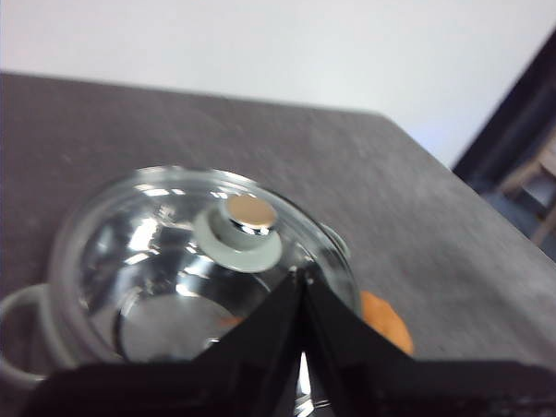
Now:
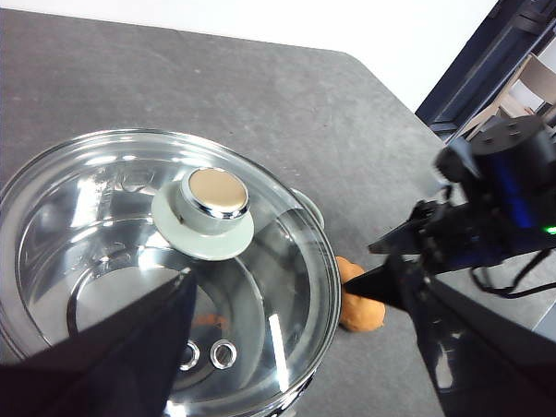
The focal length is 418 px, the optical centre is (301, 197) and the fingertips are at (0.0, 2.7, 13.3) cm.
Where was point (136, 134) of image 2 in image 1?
[182, 172]
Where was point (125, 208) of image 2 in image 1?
[167, 239]
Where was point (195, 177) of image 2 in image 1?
[231, 200]
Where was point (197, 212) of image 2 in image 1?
[232, 229]
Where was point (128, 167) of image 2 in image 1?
[174, 201]
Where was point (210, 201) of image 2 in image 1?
[244, 220]
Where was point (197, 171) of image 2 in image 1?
[233, 195]
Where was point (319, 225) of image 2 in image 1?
[344, 254]
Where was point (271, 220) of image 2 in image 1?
[295, 247]
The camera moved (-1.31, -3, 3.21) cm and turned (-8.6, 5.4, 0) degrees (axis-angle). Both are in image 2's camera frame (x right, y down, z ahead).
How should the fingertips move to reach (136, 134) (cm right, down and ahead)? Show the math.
Same point in image 1: (182, 172)
Lens distortion: small
Without the rotation = (182, 172) rotated by (8.6, -5.4, 0) degrees = (135, 106)
Parallax in y = 106 - 134 = -28 px
Pixels from centre = 106 - 197 = -91 px
Depth = (focal length · move down - pixels from centre · move ahead) / parallax = (418 · (-3) - (-91) · 3.21) / (-28) = (-1254 - (-292.11)) / (-28) = -961.89 / (-28) = 34.4 cm
Right of the camera = (x - centre x) · depth / focal length = (136 - 301) · 34.4 / 418 = -13.6 cm
Down from the camera = (y - centre y) · depth / focal length = (134 - 197) · 34.4 / 418 = -5.2 cm
From the fingertips = (right, down, depth) - fingertips = (-13.6, -5.2, 34.4) - (0.0, 2.7, 13.3) = (-13.6, -7.9, 21.1) cm
Between the fingers? no
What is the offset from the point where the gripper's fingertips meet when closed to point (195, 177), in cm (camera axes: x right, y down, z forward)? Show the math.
Same point in image 1: (231, 200)
Lens distortion: small
Without the rotation = (231, 200) rotated by (8.6, -5.4, 0) degrees = (189, 136)
Parallax in y = 136 - 177 = -41 px
Pixels from centre = 136 - 197 = -61 px
Depth = (focal length · move down - pixels from centre · move ahead) / parallax = (418 · (-3) - (-61) · 3.21) / (-41) = (-1254 - (-195.81)) / (-41) = -1058.19 / (-41) = 25.8 cm
Right of the camera = (x - centre x) · depth / focal length = (195 - 301) · 25.8 / 418 = -6.5 cm
Down from the camera = (y - centre y) · depth / focal length = (177 - 197) · 25.8 / 418 = -1.2 cm
From the fingertips = (right, down, depth) - fingertips = (-6.5, -1.2, 25.8) - (0.0, 2.7, 13.3) = (-6.5, -3.9, 12.5) cm
Between the fingers? no
